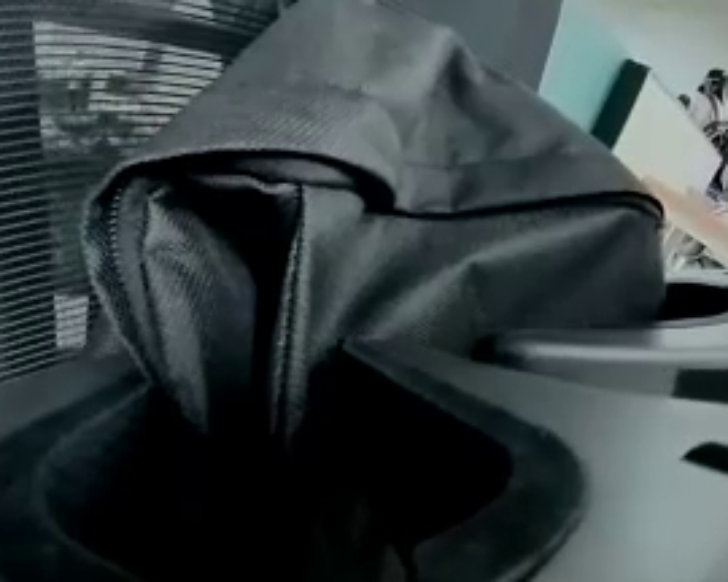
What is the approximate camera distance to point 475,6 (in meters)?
0.271

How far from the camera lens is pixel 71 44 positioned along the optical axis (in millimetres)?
107

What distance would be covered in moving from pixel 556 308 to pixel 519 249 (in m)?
0.030

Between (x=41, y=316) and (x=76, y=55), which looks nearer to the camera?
(x=76, y=55)

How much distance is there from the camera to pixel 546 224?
0.143 m

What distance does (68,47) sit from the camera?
0.351ft

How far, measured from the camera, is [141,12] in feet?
0.394

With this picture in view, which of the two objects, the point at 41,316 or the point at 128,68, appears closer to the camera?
the point at 128,68

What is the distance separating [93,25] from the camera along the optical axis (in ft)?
0.359

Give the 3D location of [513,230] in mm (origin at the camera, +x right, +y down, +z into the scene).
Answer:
(52, -19, 141)

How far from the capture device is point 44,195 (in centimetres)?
12.8

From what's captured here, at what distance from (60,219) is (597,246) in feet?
0.690

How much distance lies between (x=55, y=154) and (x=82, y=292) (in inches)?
2.55

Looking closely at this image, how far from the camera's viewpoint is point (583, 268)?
15.1 centimetres

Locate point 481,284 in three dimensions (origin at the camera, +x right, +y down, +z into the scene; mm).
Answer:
(39, -1, 140)

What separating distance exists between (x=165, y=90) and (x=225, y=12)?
0.048m

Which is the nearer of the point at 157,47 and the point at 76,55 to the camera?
the point at 76,55

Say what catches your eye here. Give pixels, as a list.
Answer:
- bag (332, 192)
